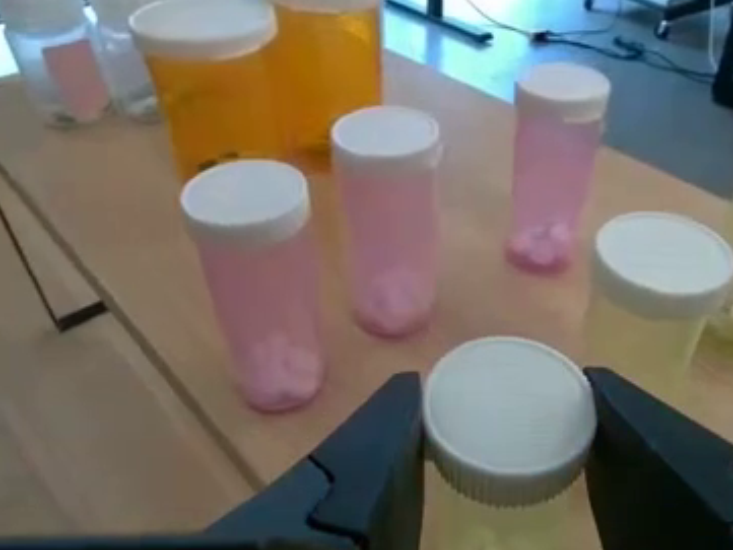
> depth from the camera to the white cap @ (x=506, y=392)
Approx. 9.7 cm.
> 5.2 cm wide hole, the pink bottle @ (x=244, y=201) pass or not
Yep.
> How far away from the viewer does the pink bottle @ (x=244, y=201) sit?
Approx. 13.5 cm.
